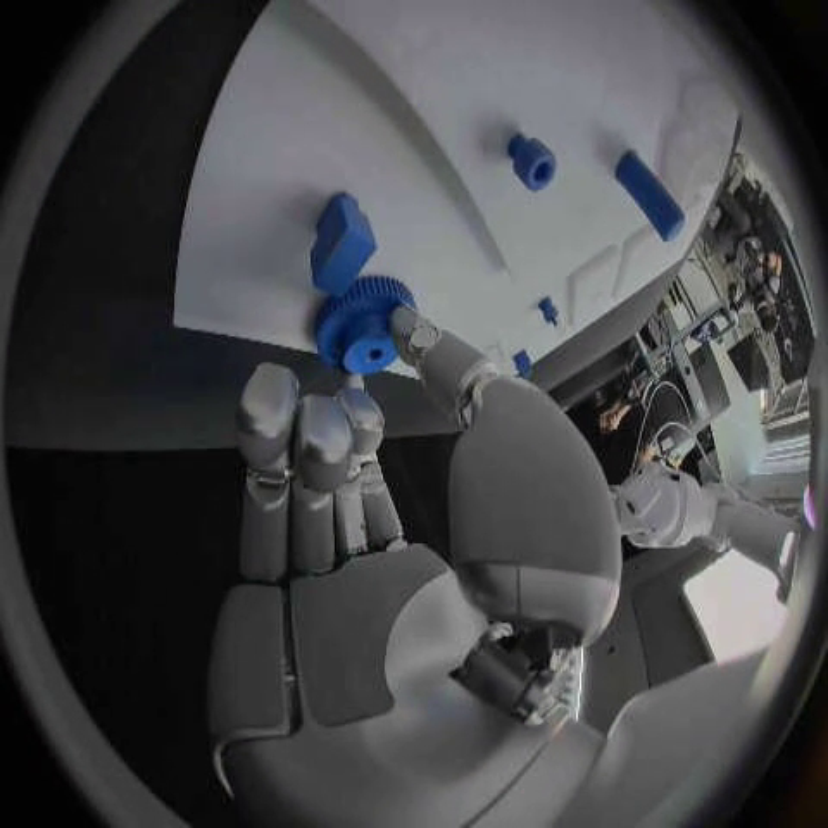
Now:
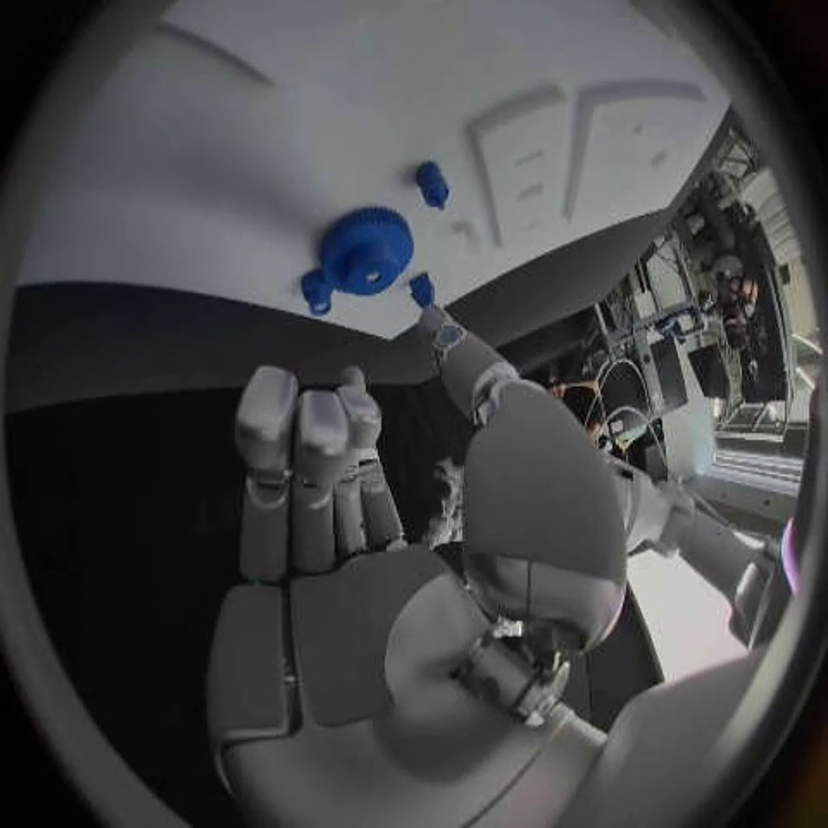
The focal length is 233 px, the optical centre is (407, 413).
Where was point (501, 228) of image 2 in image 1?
[573, 317]
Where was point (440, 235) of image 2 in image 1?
[538, 328]
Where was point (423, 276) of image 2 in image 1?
[522, 353]
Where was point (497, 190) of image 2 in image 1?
[576, 301]
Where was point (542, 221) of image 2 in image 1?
[597, 305]
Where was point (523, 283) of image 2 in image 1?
[579, 339]
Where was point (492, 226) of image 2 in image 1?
[567, 316]
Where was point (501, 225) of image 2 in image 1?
[574, 316]
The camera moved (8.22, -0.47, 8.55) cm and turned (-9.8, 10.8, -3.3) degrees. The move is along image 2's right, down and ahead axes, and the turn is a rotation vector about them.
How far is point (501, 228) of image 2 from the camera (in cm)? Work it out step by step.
In image 1: (573, 317)
Lens distortion: too large to triangulate
Depth by eye ≈ 14.4 cm
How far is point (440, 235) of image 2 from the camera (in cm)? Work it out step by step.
In image 1: (538, 328)
Lens distortion: too large to triangulate
Depth by eye ≈ 14.7 cm
